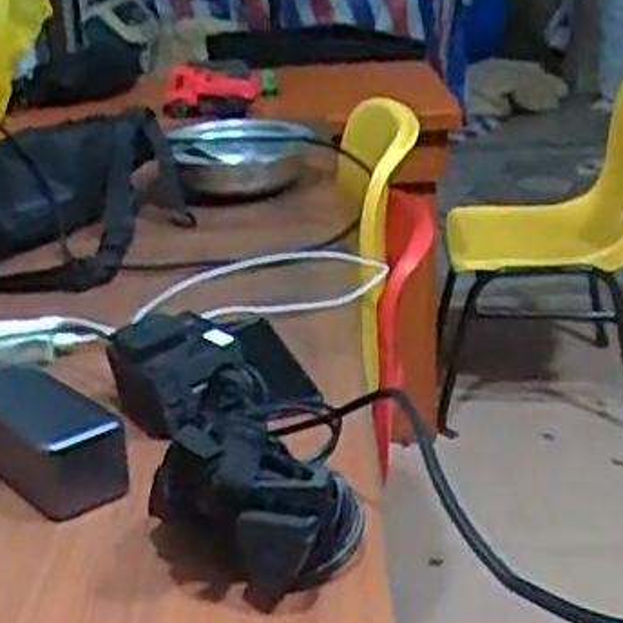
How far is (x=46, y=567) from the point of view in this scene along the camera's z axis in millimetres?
558

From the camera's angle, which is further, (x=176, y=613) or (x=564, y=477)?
(x=564, y=477)

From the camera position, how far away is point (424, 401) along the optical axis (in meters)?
2.01

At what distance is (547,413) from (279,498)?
1.52 meters

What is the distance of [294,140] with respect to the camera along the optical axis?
1.29m

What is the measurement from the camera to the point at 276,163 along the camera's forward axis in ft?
4.16

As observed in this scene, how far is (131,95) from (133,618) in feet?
5.74

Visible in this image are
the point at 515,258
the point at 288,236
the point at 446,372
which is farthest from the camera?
the point at 446,372

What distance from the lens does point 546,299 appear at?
250.7 cm

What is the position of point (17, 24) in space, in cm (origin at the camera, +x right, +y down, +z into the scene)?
(-50.7, -49.5, 177.6)

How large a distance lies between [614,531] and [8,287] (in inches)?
45.12

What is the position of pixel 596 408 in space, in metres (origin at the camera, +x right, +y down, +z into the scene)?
(0.531, 0.181, 1.980)

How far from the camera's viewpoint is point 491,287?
91.96 inches

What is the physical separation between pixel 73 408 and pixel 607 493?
1.35 meters

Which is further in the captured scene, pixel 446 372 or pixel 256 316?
pixel 446 372

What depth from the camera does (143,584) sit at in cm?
55.1

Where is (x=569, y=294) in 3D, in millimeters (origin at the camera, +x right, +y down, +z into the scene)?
(619, -42, 2548)

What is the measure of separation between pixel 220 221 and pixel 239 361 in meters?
0.52

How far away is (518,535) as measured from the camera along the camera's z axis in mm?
1739

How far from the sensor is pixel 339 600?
52.7 cm

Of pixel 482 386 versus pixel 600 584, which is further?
pixel 482 386

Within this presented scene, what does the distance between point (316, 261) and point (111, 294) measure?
0.659ft

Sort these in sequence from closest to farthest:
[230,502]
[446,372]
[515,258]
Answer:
[230,502]
[515,258]
[446,372]
